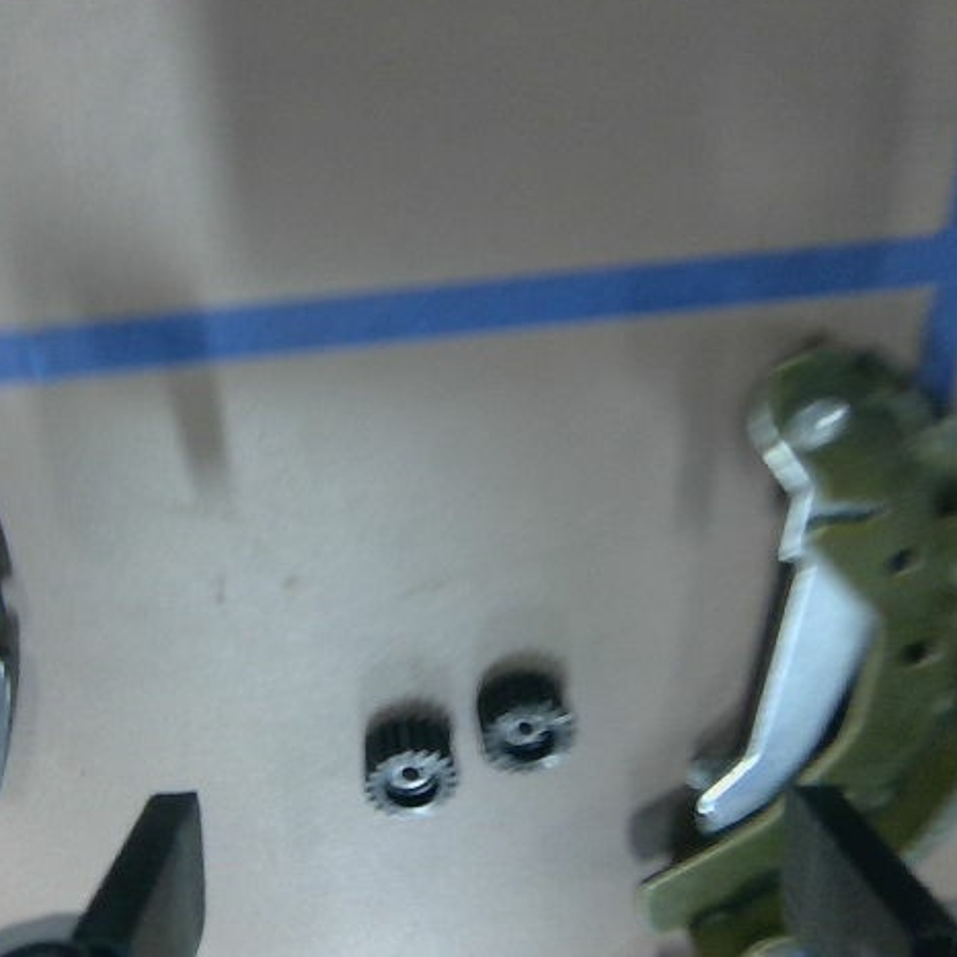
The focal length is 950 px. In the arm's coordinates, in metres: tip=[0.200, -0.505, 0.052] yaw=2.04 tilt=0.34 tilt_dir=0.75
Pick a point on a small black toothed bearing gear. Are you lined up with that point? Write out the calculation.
Small black toothed bearing gear: at (409, 750)
Spot straight below the gripper: (446, 632)
Error right in the image ≈ -0.009 m
Error up in the image ≈ -0.027 m
Image right, in the arm's axes = (cos(yaw), sin(yaw)) = (cos(2.04), sin(2.04)) = (-0.452, 0.892)
Image up, in the arm's axes = (-sin(yaw), cos(yaw)) = (-0.892, -0.452)
Move = error right × image right + error up × image up = -0.009 × (-0.452, 0.892) + (-0.027) × (-0.892, -0.452) = (0.028, 0.004) m
New position = tip + move = (0.200, -0.505) + (0.028, 0.004) = (0.228, -0.501) m
Length of the move = √(0.028² + 0.004²) = 0.028 m
Lined up (within 0.02 m)? 0.028 ≥ 0.02, so no
